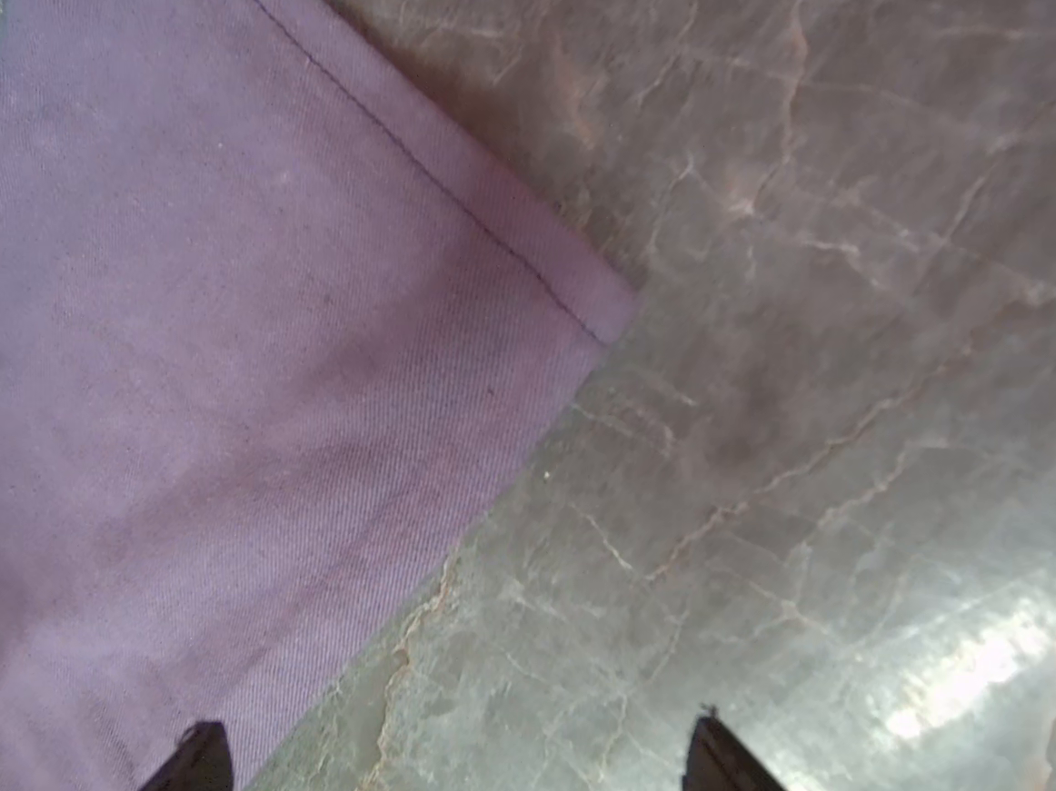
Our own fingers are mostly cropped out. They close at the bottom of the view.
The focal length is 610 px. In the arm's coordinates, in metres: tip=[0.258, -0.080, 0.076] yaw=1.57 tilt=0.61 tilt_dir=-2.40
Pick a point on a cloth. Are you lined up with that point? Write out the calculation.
Cloth: at (256, 328)
Where the gripper would land if lowered straight down: (568, 623)
Error right in the image ~ -0.096 m
Error up in the image ~ 0.074 m
Image right, in the arm's axes = (cos(yaw), sin(yaw)) = (cos(1.57), sin(1.57)) = (0.001, 1.000)
Image up, in the arm's axes = (-sin(yaw), cos(yaw)) = (-1.000, 0.001)
Move = error right * image right + error up * image up = -0.096 * (0.001, 1.000) + 0.074 * (-1.000, 0.001) = (-0.074, -0.096) m
New position = tip + move = (0.258, -0.080) + (-0.074, -0.096) = (0.184, -0.176) m
Length of the move = sqrt((-0.074)**2 + (-0.096)**2) = 0.121 m
Lined up (within 0.02 m)? 0.121 >= 0.02, so no
